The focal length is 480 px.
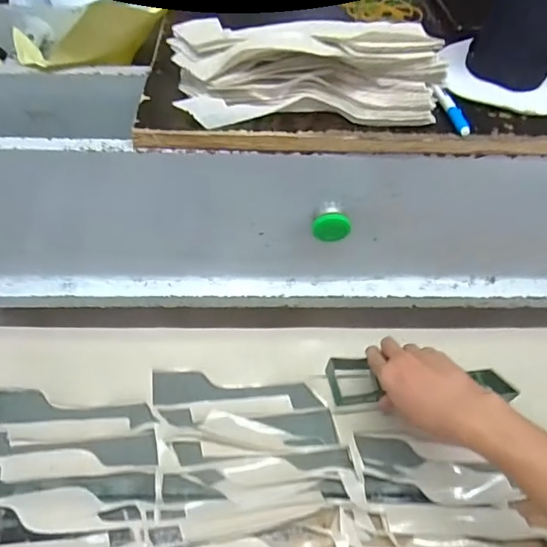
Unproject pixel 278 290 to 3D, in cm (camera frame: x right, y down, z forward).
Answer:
(0.6, 2.1, 57.3)

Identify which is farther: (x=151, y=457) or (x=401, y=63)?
(x=151, y=457)

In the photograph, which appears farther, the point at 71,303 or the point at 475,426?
the point at 71,303

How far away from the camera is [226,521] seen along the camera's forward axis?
507 millimetres

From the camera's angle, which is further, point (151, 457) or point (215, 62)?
point (151, 457)

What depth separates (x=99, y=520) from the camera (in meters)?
0.53

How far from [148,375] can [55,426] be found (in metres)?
0.12

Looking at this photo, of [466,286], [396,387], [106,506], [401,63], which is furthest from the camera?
[466,286]

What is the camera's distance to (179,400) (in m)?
0.59

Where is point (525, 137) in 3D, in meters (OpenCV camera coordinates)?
(0.219, -0.118, 0.414)

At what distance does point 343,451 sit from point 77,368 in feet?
1.15

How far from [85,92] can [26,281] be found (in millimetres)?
236

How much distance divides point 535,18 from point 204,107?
30.7 centimetres

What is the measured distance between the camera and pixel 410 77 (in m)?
0.39

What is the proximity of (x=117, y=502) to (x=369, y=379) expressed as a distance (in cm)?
31.3

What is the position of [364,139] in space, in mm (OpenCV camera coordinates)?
(79, -116, 413)

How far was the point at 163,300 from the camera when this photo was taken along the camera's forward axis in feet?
1.87

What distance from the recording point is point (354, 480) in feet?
1.74

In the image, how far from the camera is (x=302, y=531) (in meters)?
0.52

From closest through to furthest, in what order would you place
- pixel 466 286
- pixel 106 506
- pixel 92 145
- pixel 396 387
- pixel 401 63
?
pixel 401 63, pixel 92 145, pixel 396 387, pixel 106 506, pixel 466 286

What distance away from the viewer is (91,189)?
2.472 ft

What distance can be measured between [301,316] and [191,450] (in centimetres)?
20.8

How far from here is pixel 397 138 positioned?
0.41 meters
